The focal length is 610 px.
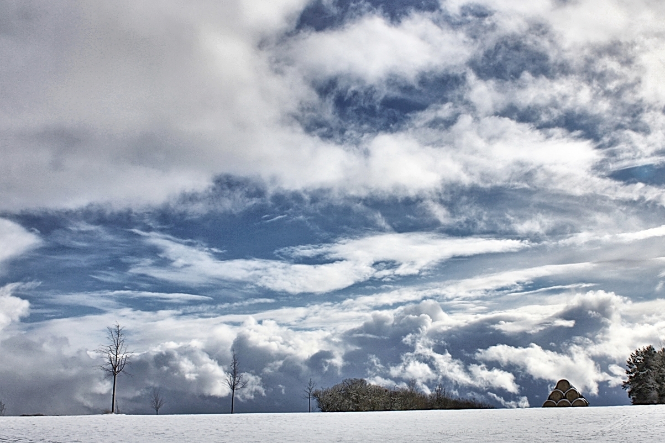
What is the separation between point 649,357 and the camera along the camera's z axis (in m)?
74.0

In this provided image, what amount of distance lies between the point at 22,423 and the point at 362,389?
1858 inches

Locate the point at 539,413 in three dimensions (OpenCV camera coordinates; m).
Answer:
(9.25, 8.60, 26.72)

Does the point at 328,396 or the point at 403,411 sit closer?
the point at 403,411

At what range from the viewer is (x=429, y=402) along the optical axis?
7424 centimetres

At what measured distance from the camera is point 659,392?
67.1 m

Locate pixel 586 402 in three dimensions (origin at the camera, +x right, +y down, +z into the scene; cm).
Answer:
(2057, 1471, 4820)

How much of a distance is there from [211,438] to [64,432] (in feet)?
18.7

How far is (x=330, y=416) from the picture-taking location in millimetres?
29451

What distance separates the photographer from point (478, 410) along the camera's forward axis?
31903 millimetres

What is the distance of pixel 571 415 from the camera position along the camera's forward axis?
24.1 m

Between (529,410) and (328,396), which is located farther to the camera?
(328,396)

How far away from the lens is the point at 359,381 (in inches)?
2729

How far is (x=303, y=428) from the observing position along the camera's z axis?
68.2 feet

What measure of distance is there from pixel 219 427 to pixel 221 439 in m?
4.72

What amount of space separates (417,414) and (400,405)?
41.6 metres

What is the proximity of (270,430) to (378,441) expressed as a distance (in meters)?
5.46

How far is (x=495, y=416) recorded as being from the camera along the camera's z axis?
84.7 ft

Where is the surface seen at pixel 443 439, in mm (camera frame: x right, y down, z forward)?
(2941, 5799, 15963)

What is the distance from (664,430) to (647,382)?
61.3 m
